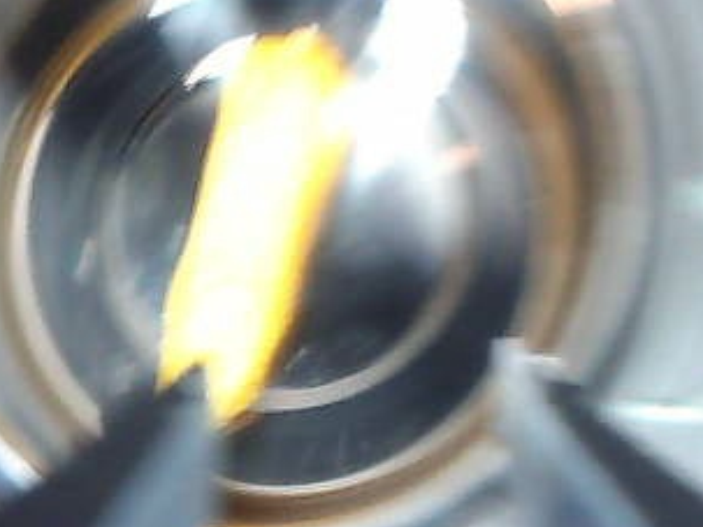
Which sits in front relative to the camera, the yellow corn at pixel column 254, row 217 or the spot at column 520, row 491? spot at column 520, row 491
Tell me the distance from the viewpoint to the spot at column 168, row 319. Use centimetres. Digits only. 33.9
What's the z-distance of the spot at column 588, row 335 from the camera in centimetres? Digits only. 30.5
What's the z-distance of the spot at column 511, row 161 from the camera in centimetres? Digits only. 36.5
